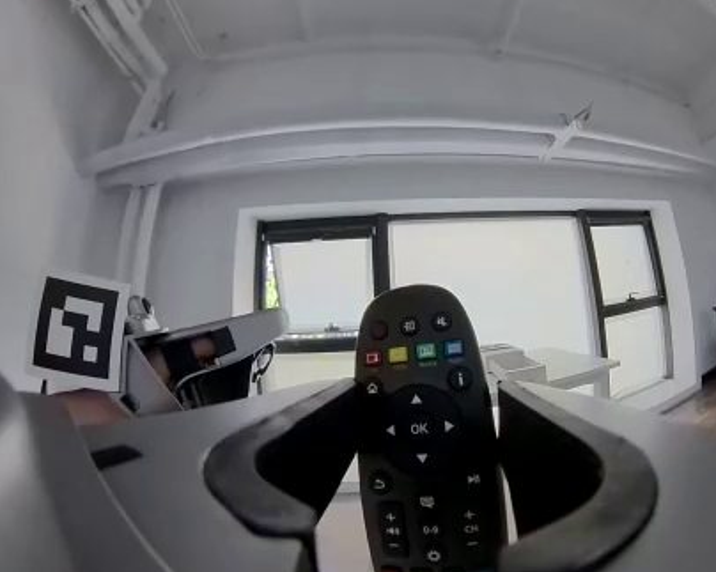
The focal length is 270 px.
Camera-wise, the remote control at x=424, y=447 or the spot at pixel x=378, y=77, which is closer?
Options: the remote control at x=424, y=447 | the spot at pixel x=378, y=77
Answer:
the remote control at x=424, y=447
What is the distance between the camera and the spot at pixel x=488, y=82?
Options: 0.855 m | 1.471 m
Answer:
1.471 m
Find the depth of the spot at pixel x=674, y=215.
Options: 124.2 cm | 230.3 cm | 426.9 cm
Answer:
124.2 cm
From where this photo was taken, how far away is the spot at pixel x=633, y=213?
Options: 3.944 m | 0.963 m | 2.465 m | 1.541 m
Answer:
1.541 m
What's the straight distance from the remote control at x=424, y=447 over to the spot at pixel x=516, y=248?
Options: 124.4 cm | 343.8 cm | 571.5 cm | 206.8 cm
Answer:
206.8 cm
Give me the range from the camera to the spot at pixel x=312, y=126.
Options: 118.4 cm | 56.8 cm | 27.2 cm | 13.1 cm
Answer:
118.4 cm
